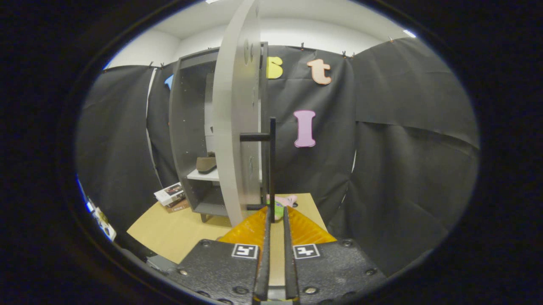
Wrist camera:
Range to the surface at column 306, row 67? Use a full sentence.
From the lens, the surface at column 306, row 67 is about 84.4 cm away.
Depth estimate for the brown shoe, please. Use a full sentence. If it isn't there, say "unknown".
The brown shoe sits 55.8 cm from the camera.
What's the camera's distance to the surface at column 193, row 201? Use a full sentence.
The surface at column 193, row 201 appears at a camera distance of 59.4 cm.
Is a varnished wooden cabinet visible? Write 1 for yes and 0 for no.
0
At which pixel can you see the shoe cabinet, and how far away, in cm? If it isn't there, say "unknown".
column 186, row 127, 54.9 cm
